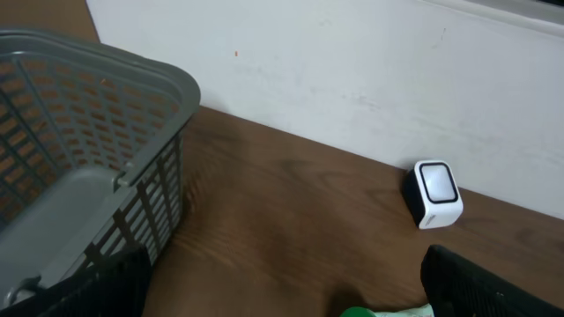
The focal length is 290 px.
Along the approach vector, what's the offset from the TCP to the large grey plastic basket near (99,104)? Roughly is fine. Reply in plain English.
Along where the gripper points, the separation between its tips and the large grey plastic basket near (99,104) is 33 cm.

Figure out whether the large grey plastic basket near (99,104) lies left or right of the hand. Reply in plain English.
Measured against the claw, the large grey plastic basket near (99,104) lies left.

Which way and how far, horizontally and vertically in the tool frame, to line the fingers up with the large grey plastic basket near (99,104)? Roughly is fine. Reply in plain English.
To center the large grey plastic basket near (99,104) on the tool axis, the gripper moves 27 cm to the left and 4 cm down.

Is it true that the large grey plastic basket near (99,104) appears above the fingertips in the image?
Yes.

